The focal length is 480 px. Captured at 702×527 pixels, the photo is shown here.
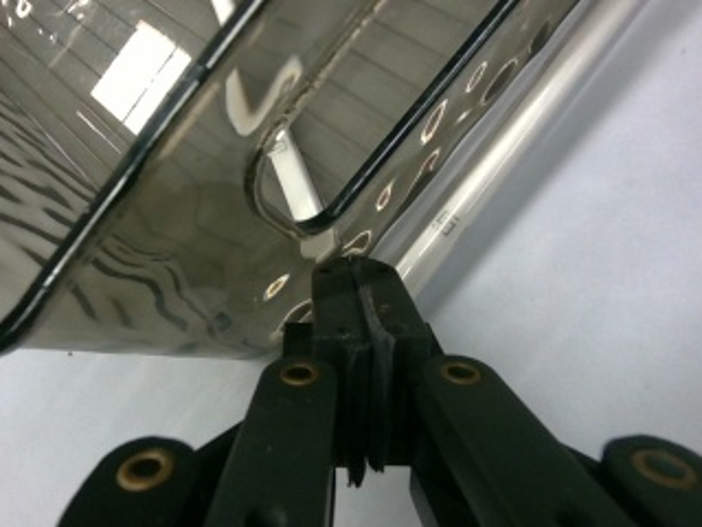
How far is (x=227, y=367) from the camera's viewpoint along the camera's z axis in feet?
0.415

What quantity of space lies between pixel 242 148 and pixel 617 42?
10.2 centimetres

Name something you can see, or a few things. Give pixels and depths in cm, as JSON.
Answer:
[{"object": "thin metal chopstick", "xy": [292, 174], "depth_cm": 12.6}]

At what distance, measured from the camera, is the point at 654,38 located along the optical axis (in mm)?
116

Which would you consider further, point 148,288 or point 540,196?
point 540,196

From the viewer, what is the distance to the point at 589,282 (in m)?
0.108

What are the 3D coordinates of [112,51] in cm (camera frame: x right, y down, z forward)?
(-8.6, -7.7, 16.4)

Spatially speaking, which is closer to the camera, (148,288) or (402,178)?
(148,288)

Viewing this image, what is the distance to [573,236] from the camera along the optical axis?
0.111 metres

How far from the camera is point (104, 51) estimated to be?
166 millimetres

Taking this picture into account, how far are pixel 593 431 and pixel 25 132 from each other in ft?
0.603

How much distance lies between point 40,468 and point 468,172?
149mm

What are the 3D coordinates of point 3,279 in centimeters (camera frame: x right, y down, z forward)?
(-5.3, 0.3, 6.8)

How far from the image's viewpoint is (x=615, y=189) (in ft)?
0.364

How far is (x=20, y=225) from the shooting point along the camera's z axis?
88mm

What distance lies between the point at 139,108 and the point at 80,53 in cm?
4.3

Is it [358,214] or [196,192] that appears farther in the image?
[358,214]

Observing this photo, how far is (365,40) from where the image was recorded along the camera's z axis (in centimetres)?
13.6
